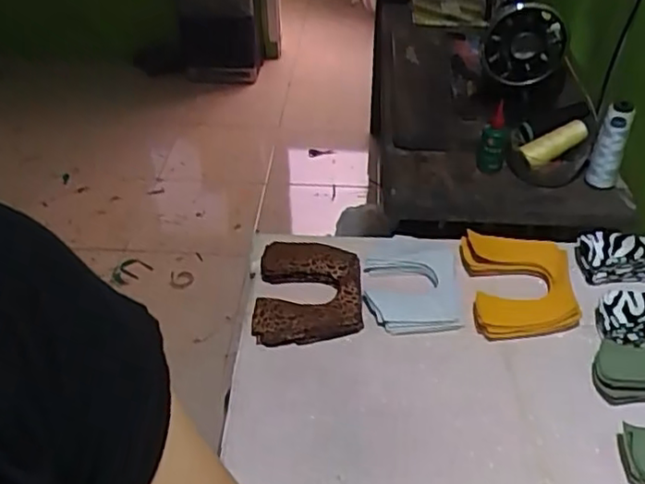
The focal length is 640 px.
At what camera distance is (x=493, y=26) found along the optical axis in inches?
44.04

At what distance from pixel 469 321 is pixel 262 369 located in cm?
26.4

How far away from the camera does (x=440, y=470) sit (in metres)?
0.660

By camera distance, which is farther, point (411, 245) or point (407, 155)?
point (407, 155)

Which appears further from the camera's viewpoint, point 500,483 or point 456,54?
point 456,54

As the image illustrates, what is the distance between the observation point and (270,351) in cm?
78.1

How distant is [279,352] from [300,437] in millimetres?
127

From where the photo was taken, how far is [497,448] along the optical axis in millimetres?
677

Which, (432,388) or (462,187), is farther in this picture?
(462,187)

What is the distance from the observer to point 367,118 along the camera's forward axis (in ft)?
9.318

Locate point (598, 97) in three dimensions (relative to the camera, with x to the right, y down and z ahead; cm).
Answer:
(56.7, -29.7, 132.6)

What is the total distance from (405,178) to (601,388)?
0.542 meters

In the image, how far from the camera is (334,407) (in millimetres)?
718

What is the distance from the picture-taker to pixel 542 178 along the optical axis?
105.6 centimetres

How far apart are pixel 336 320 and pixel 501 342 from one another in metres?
0.203

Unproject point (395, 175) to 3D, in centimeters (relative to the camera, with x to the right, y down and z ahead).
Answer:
(13.4, -12.1, 117.7)

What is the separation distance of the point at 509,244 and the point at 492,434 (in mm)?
280

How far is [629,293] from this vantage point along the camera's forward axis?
0.779 meters

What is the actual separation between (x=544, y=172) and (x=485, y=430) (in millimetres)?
504

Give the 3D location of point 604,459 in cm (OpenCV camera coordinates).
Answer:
(28.8, 22.2, 65.7)

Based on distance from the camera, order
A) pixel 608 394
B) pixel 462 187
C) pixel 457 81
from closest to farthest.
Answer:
pixel 608 394, pixel 462 187, pixel 457 81

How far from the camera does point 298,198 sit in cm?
260.9

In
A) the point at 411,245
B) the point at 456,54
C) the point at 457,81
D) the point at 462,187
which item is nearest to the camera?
the point at 411,245
